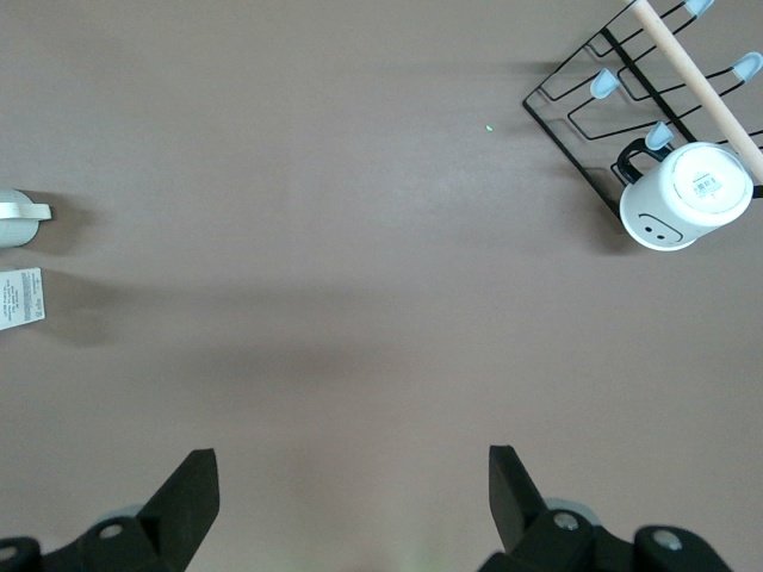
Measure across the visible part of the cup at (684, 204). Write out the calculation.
Physical span ≈ 10.6 cm
Edges: (684, 145), (684, 247)
Span in the image = 247 − 145 = 102 px
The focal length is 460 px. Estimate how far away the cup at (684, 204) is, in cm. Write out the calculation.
Depth = focal length × physical span / span in the image = 460 × 10.6 / 102 = 47.8 cm
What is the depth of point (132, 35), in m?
0.575
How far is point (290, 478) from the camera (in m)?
0.660
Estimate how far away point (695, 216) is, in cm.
43.3
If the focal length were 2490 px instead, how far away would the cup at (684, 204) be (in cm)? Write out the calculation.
Depth = focal length × physical span / span in the image = 2490 × 10.6 / 102 = 258.8 cm
